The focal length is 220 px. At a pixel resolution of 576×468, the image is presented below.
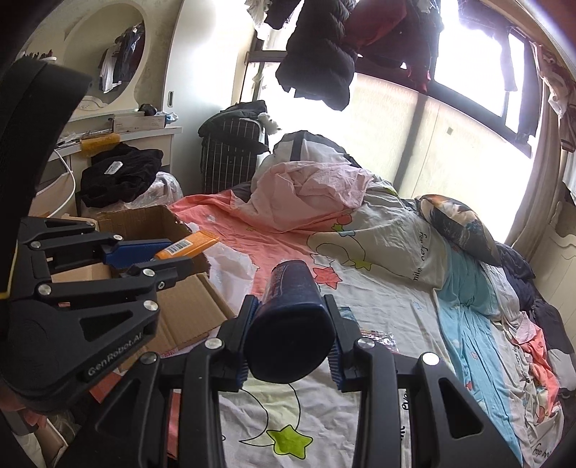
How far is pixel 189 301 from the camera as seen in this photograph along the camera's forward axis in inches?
8.88

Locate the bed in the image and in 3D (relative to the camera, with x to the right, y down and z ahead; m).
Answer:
[378,324], at (0.206, 0.179, 0.456)

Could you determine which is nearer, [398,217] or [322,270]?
[322,270]

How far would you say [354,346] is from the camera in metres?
0.074

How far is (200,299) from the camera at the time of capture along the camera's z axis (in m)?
0.233

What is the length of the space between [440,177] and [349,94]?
825 mm

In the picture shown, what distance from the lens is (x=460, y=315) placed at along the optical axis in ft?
1.656

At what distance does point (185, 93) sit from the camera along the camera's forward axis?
0.908 meters

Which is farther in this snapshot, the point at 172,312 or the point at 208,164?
the point at 208,164

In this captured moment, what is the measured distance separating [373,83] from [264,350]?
5.230 feet

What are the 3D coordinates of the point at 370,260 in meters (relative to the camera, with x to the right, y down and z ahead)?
(0.253, 0.044, 0.646)

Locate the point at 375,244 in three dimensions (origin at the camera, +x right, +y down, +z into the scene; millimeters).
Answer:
(259, -5, 625)

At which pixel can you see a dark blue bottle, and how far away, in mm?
(292, 324), 77 mm

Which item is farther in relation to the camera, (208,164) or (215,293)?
(208,164)

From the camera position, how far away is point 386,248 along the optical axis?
24.26 inches

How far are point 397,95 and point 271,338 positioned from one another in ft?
5.169

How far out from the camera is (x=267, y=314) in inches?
3.04

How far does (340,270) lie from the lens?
60.1cm

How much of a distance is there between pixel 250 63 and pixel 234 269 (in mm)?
1723
